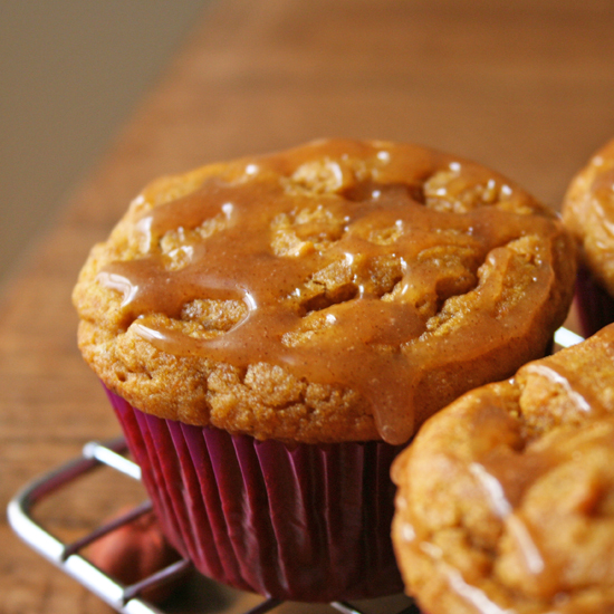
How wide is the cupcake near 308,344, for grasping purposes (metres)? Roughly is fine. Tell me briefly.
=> Close to 0.07 m.
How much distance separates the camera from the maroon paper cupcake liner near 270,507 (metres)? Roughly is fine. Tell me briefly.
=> Maybe 0.21 m.
